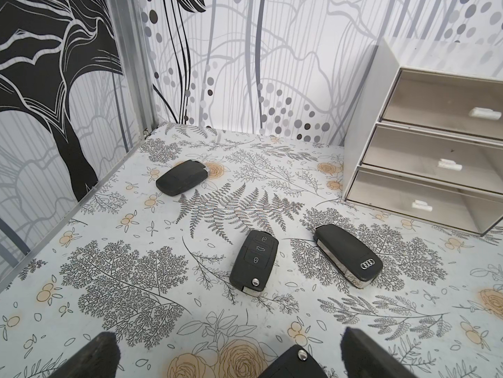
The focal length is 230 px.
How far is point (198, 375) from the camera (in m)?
0.169
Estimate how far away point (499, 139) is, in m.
0.212
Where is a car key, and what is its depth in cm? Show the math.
Position in the image: (253, 265)
Edge pixels: (237, 255), (271, 268)
Size in the image = √((271 − 237)² + (268 − 255)²) = 36 px
True size ≈ 3.3 cm
Depth = focal length × true size / size in the image = 230 × 3.3 / 36 = 21.1 cm
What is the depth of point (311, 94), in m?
0.408
